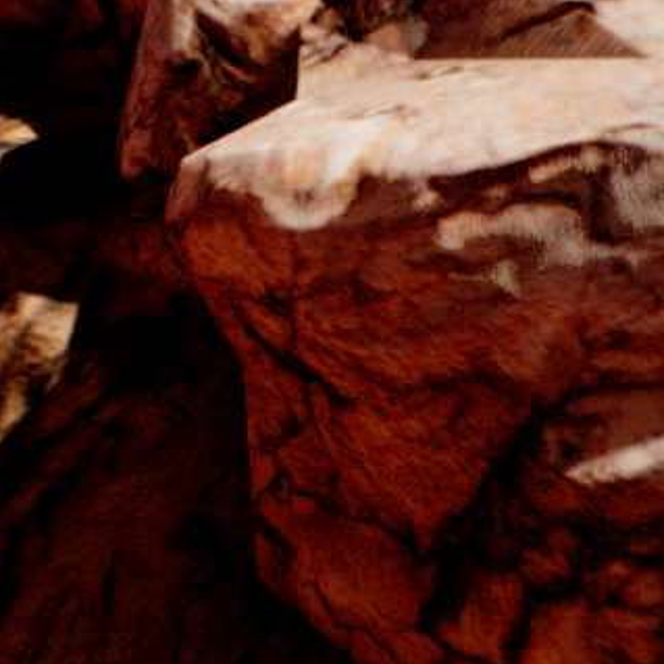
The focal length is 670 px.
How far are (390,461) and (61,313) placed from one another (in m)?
6.86

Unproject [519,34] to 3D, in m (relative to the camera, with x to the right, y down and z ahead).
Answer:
(2.64, -4.14, 8.86)

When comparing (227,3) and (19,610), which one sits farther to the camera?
(227,3)

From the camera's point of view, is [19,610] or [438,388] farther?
[19,610]

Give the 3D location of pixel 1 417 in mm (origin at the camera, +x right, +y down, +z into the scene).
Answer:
(-4875, 1273, 11012)

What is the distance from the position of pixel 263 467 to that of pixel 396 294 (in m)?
4.00

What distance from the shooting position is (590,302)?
5.46 m

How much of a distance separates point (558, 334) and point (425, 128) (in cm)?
265

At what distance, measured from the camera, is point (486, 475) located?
6.27 metres

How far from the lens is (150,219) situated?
38.3ft

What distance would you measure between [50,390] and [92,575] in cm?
299

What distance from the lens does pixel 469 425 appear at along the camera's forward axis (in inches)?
245

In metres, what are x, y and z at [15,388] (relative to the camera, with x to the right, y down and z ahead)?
(-4.76, 0.85, 11.20)

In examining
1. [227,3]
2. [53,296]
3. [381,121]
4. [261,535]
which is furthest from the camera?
[53,296]

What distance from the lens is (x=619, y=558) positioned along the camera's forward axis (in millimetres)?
5282

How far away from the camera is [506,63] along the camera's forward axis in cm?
863

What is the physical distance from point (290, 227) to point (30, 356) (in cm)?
678

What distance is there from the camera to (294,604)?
9.13m

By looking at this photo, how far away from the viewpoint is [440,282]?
19.4 feet

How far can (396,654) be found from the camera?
7.93m

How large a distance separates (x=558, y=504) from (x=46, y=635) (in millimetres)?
7153

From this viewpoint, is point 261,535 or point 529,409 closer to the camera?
point 529,409

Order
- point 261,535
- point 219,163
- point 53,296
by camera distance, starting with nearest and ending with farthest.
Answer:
point 219,163 < point 261,535 < point 53,296
